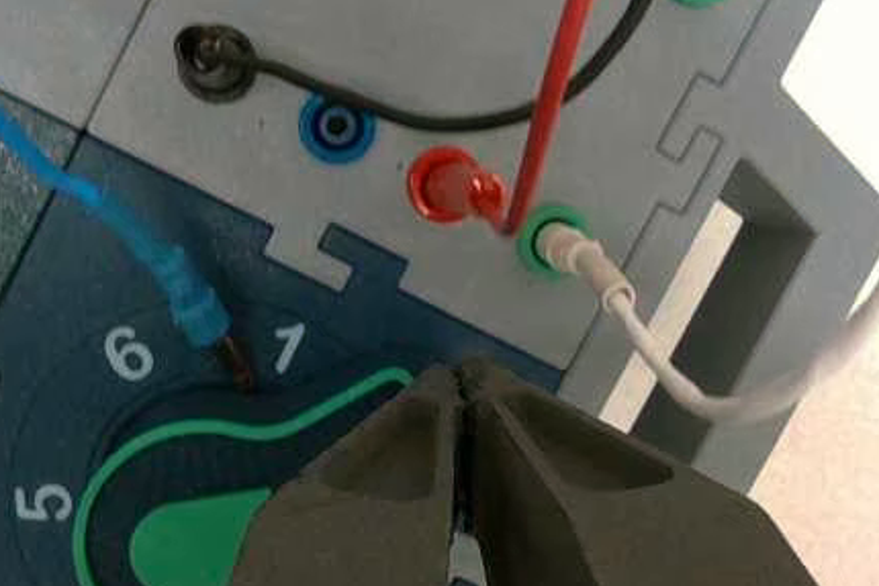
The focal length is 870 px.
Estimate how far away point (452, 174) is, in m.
0.153
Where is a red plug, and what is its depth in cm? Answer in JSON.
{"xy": [446, 172], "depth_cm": 15.4}
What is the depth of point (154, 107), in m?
0.150
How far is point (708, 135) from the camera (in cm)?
16.4
